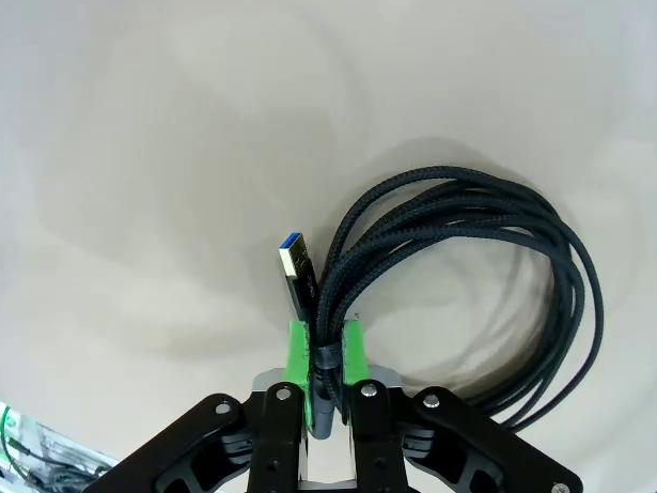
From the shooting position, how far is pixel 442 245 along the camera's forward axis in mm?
155

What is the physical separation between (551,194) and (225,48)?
14.4 centimetres

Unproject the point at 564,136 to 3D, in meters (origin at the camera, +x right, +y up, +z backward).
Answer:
(0.100, 0.047, -0.139)

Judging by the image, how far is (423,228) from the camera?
138 millimetres

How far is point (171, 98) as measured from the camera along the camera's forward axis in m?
0.127

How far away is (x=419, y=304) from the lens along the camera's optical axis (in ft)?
0.545

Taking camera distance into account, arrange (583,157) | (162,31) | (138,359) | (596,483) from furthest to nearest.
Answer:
(596,483) > (138,359) > (583,157) > (162,31)

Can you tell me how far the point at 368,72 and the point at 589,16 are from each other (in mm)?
105

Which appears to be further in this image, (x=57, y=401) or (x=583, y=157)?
(x=57, y=401)

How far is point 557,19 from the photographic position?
0.119 metres

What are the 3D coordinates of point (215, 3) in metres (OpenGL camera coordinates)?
(-0.040, 0.086, -0.114)

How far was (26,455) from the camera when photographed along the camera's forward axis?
1.180 feet

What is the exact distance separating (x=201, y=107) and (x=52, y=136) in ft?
0.224

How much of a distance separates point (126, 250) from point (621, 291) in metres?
0.252

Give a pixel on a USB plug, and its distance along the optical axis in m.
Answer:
(298, 267), 0.142 m

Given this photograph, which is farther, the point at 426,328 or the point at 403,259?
the point at 426,328

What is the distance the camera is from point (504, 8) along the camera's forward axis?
118mm

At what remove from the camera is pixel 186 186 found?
14.0 centimetres
